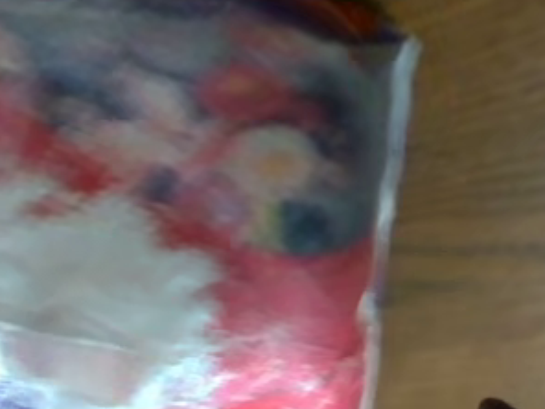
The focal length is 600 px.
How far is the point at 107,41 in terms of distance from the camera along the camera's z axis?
0.363 feet

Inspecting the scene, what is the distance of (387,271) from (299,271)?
0.187 ft

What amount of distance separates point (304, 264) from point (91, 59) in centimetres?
5.6

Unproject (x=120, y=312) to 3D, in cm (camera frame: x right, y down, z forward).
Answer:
(-3.1, 2.2, 11.8)

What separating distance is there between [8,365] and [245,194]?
0.217ft

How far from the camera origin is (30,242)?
0.394ft

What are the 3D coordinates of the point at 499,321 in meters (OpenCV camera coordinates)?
(0.059, 0.030, 0.160)

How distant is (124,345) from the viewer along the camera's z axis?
119 millimetres

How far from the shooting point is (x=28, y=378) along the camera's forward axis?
126 mm

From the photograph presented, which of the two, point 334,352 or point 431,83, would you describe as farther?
point 431,83

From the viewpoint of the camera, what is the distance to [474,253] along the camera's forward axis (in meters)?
0.156

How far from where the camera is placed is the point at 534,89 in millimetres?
140

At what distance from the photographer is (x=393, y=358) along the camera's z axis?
0.567 ft

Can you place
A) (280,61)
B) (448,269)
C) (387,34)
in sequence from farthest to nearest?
(448,269)
(387,34)
(280,61)

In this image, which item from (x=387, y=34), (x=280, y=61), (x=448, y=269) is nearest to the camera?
(x=280, y=61)

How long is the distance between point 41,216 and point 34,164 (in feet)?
0.035

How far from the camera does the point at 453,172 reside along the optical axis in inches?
5.94

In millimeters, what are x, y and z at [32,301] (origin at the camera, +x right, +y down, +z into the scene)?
(-50, 20, 121)

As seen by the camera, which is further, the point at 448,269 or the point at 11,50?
the point at 448,269

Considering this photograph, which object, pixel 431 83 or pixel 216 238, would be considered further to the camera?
pixel 431 83

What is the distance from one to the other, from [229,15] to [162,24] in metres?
0.012

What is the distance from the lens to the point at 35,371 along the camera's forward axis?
0.411ft
